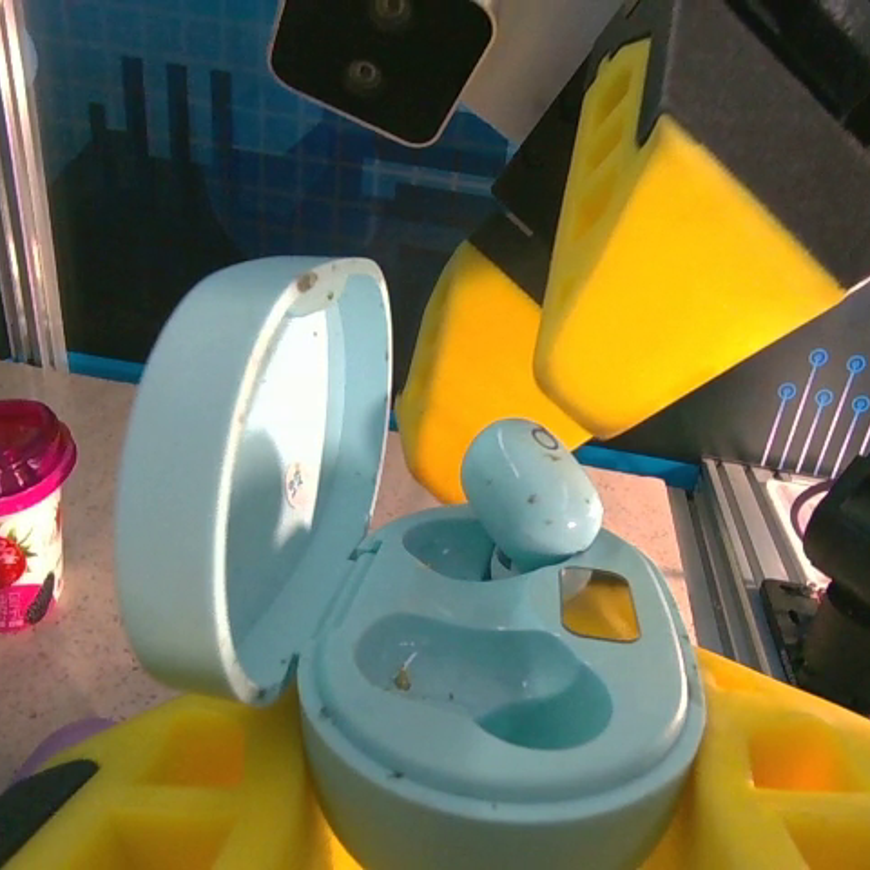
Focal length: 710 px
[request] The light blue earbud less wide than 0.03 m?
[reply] Yes
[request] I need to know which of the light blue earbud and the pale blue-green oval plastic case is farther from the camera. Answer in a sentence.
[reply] The light blue earbud sits farther back.
